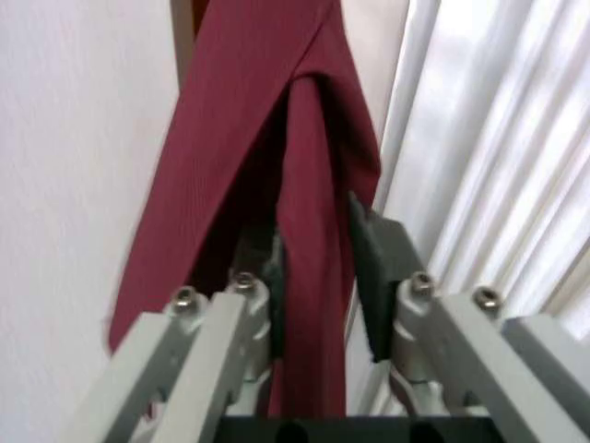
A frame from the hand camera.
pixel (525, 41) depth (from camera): 369 mm
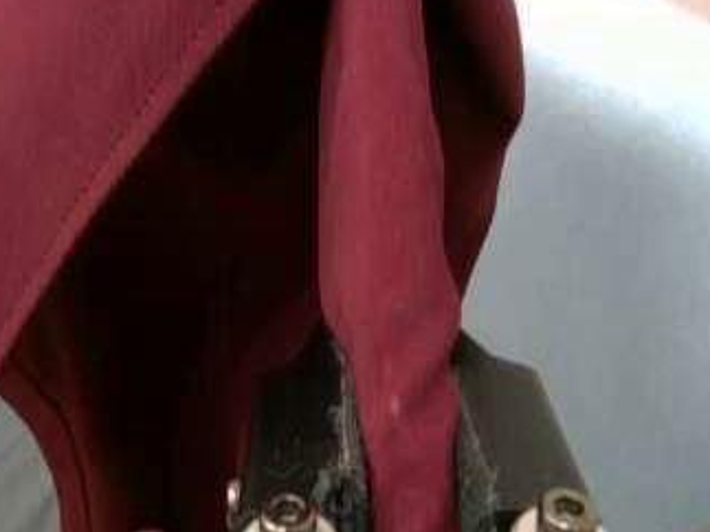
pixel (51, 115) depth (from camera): 116 mm
